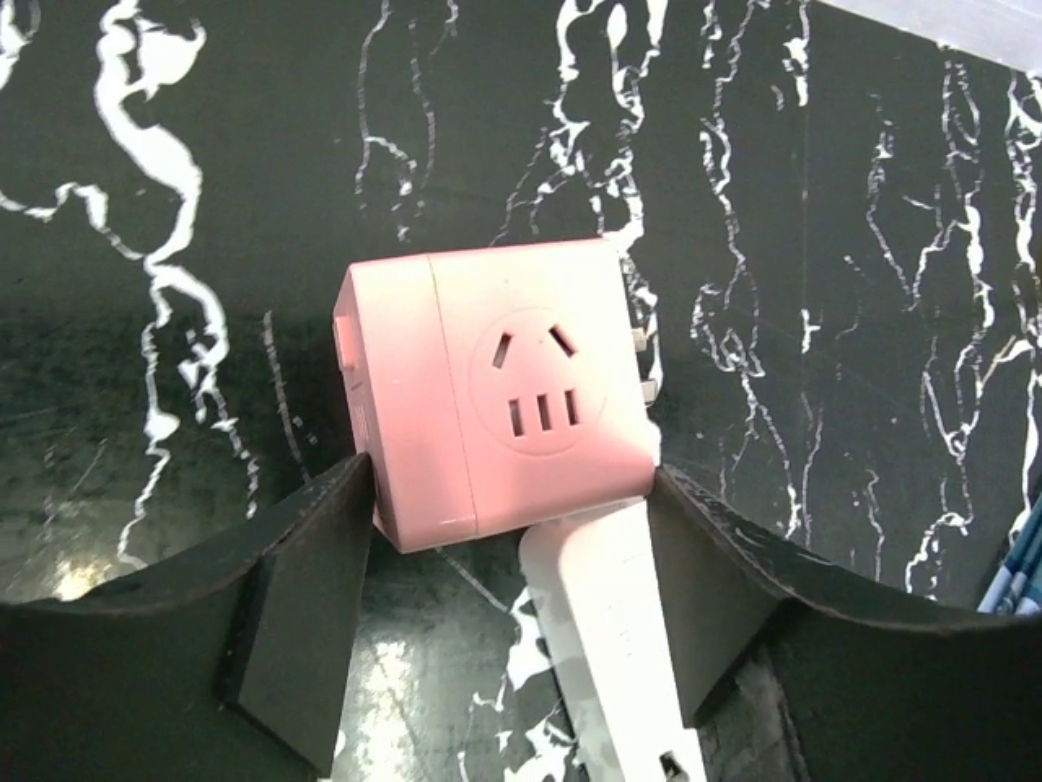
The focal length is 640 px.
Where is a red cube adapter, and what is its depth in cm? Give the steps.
Position in the image: (490, 359)
Edges: (466, 250), (523, 525)
Size in pixels = √((523 − 466)² + (525 − 250)²) = 281 px
Real size ≈ 5.6 cm
Distance from the camera = focal length × real size / size in pixels = 640 × 5.6 / 281 = 12.8 cm
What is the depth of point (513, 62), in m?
0.200
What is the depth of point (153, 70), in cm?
16.5
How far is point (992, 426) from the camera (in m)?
0.268
